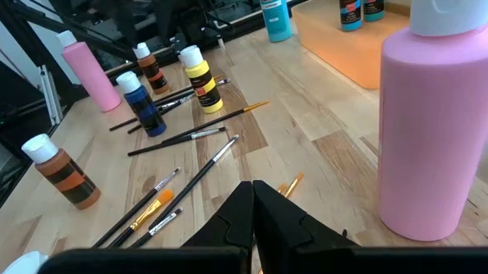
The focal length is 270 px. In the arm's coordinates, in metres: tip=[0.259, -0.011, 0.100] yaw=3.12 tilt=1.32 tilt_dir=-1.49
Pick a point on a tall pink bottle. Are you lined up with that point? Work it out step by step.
Tall pink bottle: pixel (430, 120)
Spot straight below the gripper: below the image
Offset right in the image ~ 0.086 m
Offset up in the image ~ 0.034 m
Image right, in the arm's axes = (cos(yaw), sin(yaw)) = (cos(3.12), sin(3.12)) = (-1.000, 0.022)
Image up, in the arm's axes = (-sin(yaw), cos(yaw)) = (-0.022, -1.000)
Move = offset right * image right + offset up * image up = 0.086 * (-1.000, 0.022) + 0.034 * (-0.022, -1.000) = (-0.087, -0.032) m
New position = tip + move = (0.259, -0.011) + (-0.087, -0.032) = (0.172, -0.043) m
Length of the move = sqrt((-0.087)**2 + (-0.032)**2) = 0.093 m
Lined up (within 0.02 m)? 0.093 >= 0.02, so no
